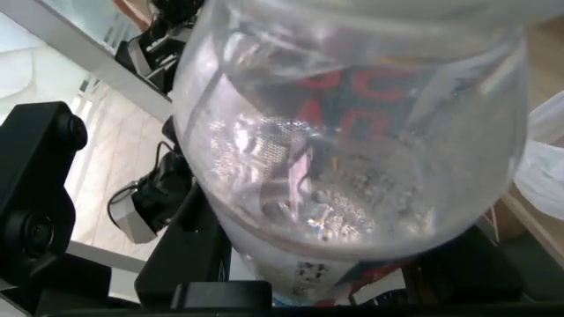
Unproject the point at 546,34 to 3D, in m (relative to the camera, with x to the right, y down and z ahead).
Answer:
(0.550, -0.254, 0.594)

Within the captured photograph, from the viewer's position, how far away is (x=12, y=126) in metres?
0.142

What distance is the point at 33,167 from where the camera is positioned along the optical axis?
0.128m

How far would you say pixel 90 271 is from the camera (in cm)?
20.8

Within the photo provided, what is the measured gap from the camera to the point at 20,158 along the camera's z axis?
0.414 ft

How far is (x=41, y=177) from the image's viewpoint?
0.439ft

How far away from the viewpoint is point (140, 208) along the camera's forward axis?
0.581 m

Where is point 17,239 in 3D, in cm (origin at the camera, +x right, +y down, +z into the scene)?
(-10.0, 3.1, 10.7)

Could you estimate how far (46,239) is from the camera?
0.395ft

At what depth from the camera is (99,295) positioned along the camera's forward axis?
0.691 ft

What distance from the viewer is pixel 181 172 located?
54.6cm
